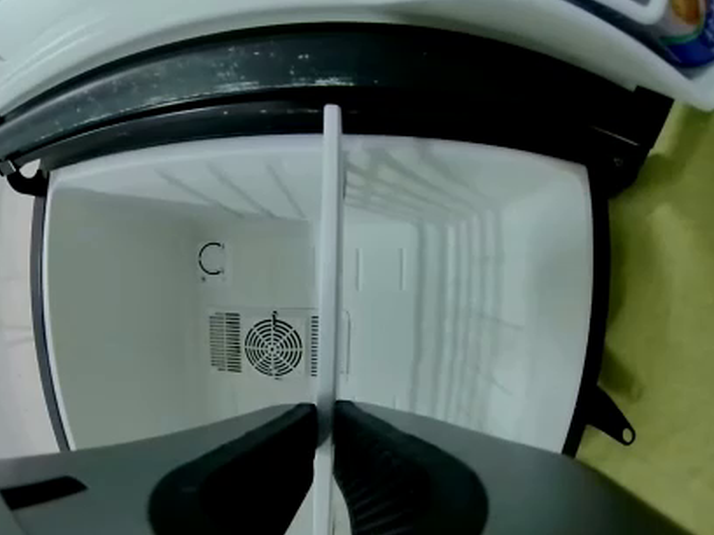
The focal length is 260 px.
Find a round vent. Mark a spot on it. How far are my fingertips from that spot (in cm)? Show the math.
Where the fingertips would meet: at (309, 394), depth ≈ 10.7 cm
Round vent: at (272, 343), depth ≈ 34.8 cm
Ahead = object depth − fingertip depth = 34.8 − 10.7 = 24.1 cm
Right of the fingertips ≈ -6.6 cm
Down from the fingertips ≈ 4.6 cm
Total distance = √(ahead² + right² + down²) = √(24.1² + (-6.6)² + 4.6²) = 25.4 cm
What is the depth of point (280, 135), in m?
0.144
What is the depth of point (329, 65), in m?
0.087
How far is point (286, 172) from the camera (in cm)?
17.4
